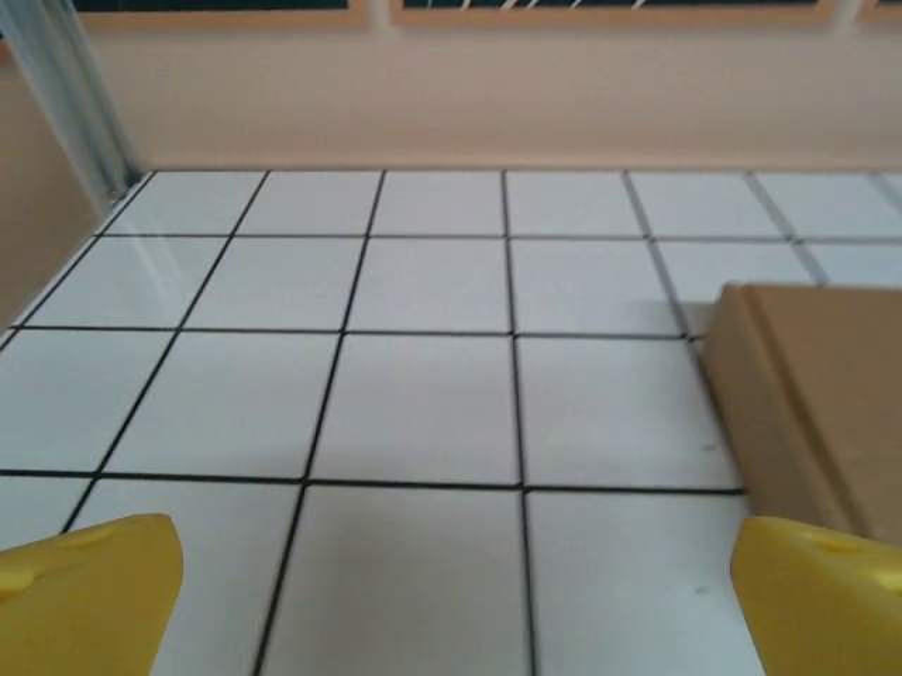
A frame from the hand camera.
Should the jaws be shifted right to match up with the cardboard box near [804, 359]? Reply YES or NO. YES
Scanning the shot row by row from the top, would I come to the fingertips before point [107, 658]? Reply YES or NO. YES
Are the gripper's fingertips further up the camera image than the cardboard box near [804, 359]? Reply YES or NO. NO
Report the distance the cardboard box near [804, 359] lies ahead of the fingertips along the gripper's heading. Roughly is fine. 5in
